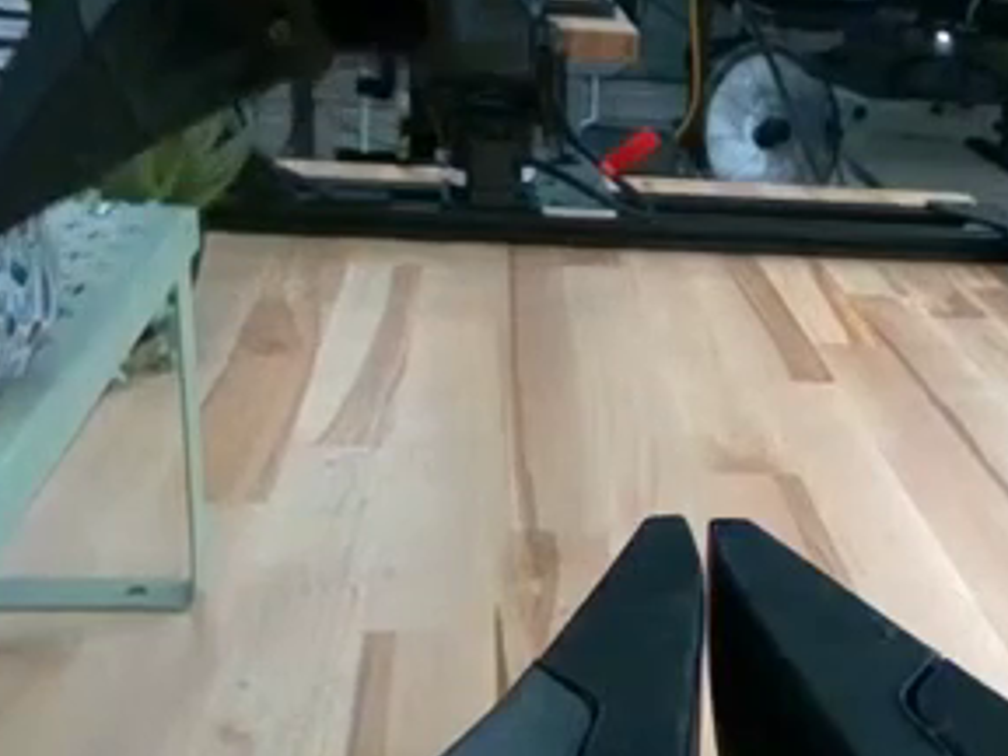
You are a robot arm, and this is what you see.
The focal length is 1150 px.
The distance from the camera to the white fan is three hundred forty-seven centimetres.
